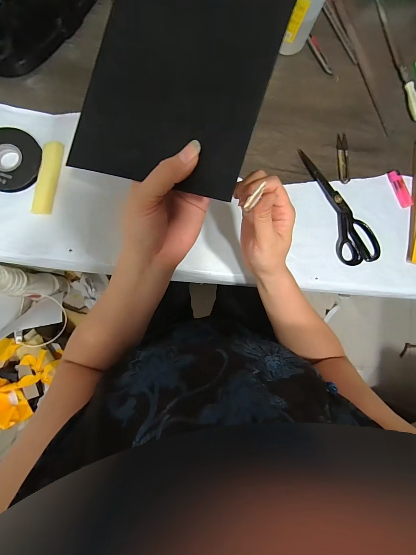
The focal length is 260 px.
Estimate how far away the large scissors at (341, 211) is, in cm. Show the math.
Edge pixels: (302, 150), (345, 264)
True size across the view ≈ 23.4 cm
Size in pixels = sqrt((345 - 302)^2 + (264 - 150)^2) = 122 px
Distance from the camera = focal length * true size / size in pixels = 260 * 23.4 / 122 = 49.9 cm
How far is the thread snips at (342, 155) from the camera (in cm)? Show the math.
Edge pixels: (341, 134), (344, 184)
True size across the view ≈ 9.9 cm
Size in pixels = sqrt((344 - 341)^2 + (184 - 134)^2) = 50 px
Distance from the camera = focal length * true size / size in pixels = 260 * 9.9 / 50 = 51.5 cm
